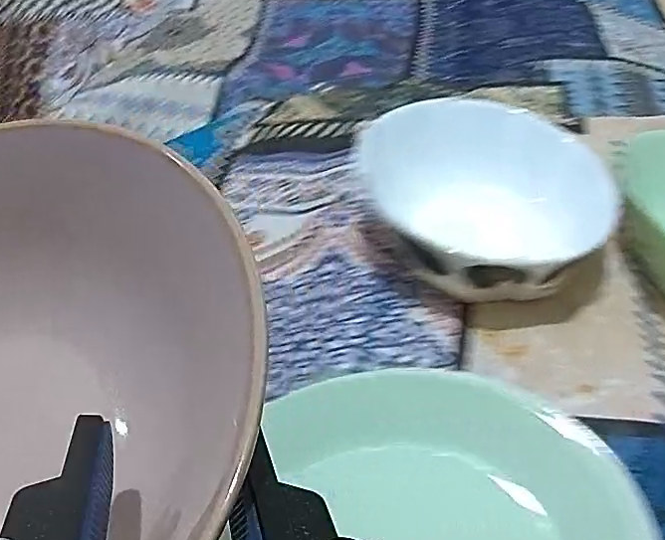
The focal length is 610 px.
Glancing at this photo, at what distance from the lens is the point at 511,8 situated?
622mm

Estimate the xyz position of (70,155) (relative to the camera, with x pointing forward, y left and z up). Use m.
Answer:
(0.137, 0.062, 0.028)

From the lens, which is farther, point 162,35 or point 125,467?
point 162,35

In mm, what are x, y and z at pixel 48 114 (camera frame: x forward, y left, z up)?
(830, 414, 239)

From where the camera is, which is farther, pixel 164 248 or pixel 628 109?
pixel 628 109

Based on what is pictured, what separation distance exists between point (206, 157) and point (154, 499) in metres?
0.34

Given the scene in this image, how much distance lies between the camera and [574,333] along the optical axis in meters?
0.28

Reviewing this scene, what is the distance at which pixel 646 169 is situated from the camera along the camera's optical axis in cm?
32.8

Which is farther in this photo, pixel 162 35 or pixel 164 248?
pixel 162 35

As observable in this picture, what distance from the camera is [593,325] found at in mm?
282

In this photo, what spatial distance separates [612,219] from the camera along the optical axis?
0.28 meters

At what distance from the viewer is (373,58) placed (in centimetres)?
63.0

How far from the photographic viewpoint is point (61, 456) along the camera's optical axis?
0.13 metres

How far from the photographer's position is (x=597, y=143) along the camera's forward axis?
0.37 metres

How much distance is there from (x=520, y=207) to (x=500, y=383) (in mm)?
135

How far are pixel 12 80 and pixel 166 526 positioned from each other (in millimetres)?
937
